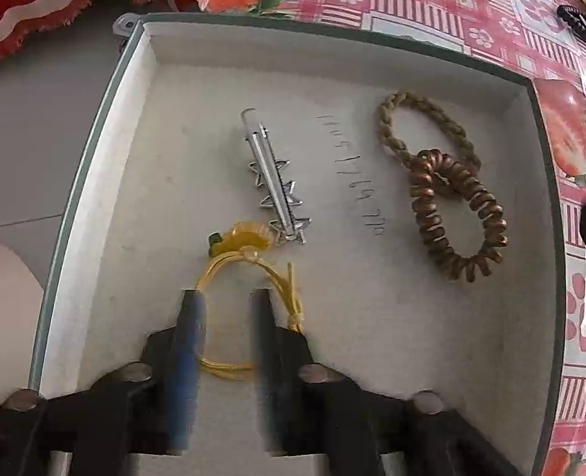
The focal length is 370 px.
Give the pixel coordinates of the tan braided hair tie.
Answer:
(397,131)

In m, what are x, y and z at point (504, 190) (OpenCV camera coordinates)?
(0.113, -0.022, 0.175)

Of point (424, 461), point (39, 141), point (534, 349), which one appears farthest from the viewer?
point (39, 141)

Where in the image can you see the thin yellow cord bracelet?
(255, 270)

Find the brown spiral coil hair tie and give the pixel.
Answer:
(461,210)

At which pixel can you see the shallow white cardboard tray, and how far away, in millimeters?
(128, 131), 159 millimeters

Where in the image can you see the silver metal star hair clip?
(276,179)

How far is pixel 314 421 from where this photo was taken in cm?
7.5

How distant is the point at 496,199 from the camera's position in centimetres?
17.3

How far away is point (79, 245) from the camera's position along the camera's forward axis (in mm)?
130

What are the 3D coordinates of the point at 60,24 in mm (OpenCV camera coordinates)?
(-563, -532, 682)

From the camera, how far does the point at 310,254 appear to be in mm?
157

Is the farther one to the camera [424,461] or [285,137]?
[285,137]

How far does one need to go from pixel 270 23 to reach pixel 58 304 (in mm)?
154

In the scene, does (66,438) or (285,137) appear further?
(285,137)

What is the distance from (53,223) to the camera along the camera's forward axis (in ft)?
2.249

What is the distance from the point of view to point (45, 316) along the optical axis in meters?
0.113

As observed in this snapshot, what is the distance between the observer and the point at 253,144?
159 mm

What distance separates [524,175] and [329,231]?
0.111 metres

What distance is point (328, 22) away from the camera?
20.0 centimetres

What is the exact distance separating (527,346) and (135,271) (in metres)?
0.184

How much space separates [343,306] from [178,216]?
0.265 ft
